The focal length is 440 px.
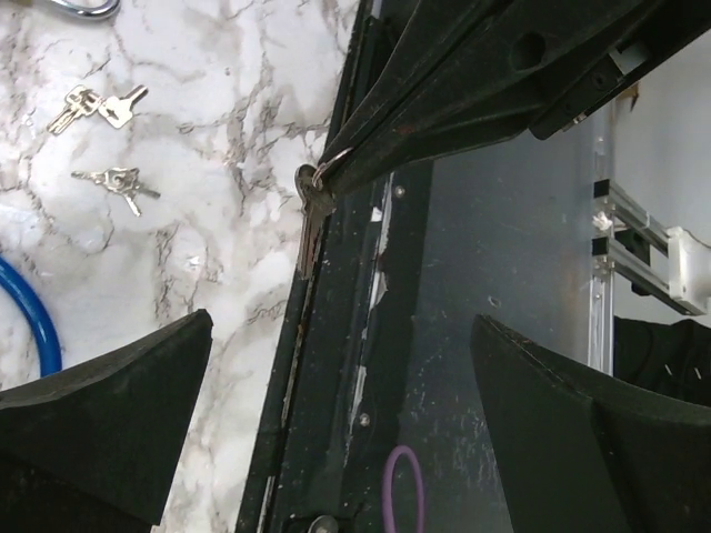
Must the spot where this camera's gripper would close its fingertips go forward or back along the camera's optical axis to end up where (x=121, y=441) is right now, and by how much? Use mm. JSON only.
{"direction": "back", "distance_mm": 58}

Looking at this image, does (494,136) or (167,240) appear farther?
(167,240)

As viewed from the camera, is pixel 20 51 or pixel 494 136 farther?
pixel 20 51

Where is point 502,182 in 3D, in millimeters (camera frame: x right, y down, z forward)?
(199, -123, 600)

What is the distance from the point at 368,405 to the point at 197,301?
0.622 ft

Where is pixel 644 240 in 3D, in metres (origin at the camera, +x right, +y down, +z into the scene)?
(0.580, -0.064, 0.873)

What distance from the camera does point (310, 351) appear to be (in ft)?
1.29

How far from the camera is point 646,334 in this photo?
1.09 metres

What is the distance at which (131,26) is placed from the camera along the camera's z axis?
1.088 ft

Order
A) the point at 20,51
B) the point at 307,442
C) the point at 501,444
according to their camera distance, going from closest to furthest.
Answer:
the point at 501,444 → the point at 20,51 → the point at 307,442

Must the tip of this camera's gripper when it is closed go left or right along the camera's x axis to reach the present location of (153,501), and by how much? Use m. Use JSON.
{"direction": "left", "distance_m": 0.044}

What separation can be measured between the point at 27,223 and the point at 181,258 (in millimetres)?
98

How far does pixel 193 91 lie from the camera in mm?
355

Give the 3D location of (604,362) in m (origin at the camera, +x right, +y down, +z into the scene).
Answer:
(0.410, 0.151, 0.718)

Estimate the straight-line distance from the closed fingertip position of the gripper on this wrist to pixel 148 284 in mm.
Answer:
224

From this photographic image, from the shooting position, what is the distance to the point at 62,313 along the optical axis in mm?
283

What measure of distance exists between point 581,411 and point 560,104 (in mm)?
113

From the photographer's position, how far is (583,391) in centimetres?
8.2

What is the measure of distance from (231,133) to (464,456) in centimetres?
41.7

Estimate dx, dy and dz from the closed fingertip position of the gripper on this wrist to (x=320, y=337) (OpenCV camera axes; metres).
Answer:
(-0.028, 0.041, 0.251)

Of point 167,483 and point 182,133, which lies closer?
point 167,483

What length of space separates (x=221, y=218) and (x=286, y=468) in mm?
216

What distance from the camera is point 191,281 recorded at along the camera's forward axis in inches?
13.23

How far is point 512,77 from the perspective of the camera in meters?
0.11

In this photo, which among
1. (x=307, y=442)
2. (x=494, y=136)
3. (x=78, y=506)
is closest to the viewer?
(x=78, y=506)

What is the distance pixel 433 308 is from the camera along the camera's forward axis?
49.0cm

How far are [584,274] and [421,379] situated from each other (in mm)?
407
